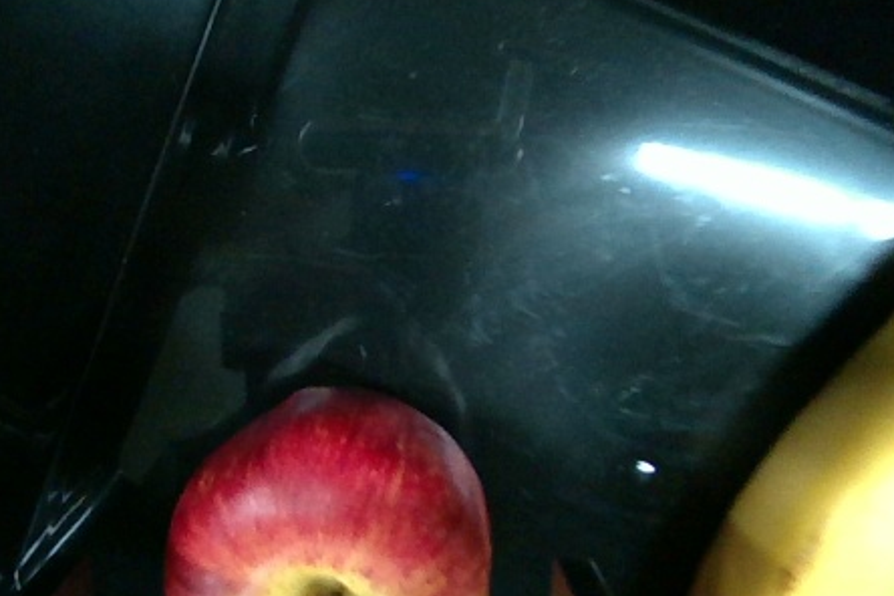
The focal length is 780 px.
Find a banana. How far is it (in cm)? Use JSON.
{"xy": [880, 486], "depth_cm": 16.9}
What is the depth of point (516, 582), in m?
0.217
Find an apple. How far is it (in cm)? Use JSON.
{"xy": [327, 582], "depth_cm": 15.0}
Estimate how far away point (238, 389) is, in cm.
21.0
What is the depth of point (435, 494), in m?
0.152
